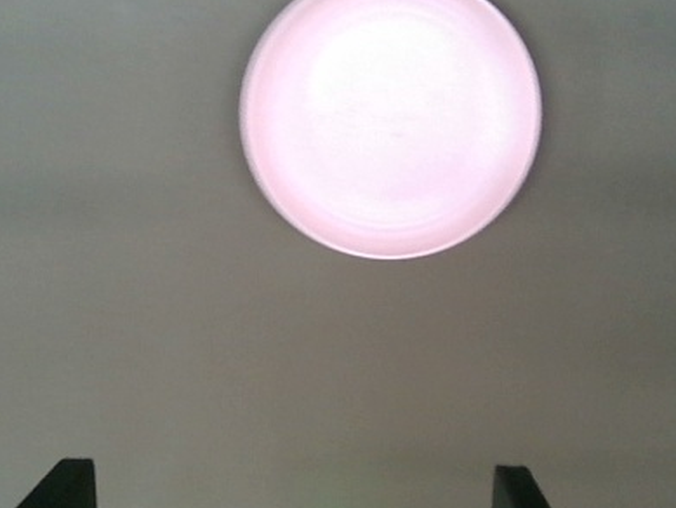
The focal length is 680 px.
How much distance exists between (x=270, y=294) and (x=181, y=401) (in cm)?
14.0

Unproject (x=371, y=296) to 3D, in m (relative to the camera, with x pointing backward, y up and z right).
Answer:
(-0.538, -0.034, 0.026)

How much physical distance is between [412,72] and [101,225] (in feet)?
0.885

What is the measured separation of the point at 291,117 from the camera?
18.61 inches

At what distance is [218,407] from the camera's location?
59.8cm

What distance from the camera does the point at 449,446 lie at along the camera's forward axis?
59.2 centimetres

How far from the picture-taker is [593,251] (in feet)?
1.657

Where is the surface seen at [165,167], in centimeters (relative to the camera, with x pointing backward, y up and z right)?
(-50.7, 6.5, -13.0)

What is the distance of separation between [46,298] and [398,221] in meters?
0.306

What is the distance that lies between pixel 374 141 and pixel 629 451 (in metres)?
0.350

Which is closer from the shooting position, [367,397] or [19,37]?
[19,37]

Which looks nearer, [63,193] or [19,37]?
[19,37]

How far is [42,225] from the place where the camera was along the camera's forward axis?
0.538 meters

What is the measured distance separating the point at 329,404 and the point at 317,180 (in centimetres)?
20.7

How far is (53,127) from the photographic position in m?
0.503

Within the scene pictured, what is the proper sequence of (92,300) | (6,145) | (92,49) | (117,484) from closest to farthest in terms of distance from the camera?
(92,49), (6,145), (92,300), (117,484)

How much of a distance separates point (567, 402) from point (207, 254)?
321 millimetres

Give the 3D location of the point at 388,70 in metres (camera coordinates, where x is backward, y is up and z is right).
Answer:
(-0.457, 0.125, 0.034)

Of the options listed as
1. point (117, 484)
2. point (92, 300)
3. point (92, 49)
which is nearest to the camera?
point (92, 49)

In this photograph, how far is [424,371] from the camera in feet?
1.844

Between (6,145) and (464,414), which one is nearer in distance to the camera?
(6,145)

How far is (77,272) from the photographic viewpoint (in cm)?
55.3

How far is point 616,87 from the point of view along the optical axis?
45.4cm
